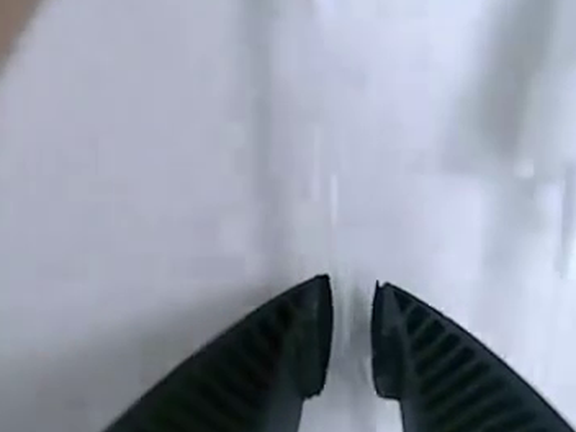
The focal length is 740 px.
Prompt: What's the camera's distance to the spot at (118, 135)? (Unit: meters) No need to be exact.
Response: Maybe 0.16 meters.

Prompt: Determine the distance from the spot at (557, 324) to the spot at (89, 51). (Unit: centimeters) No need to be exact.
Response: roughly 11 centimeters

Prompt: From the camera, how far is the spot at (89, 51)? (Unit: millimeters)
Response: Its depth is about 161 millimeters.

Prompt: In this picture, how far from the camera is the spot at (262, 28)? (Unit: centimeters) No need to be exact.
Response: Estimated at 16 centimeters.

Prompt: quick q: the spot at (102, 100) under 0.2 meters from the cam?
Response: Yes.

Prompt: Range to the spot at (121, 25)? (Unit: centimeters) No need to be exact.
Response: Maybe 16 centimeters.

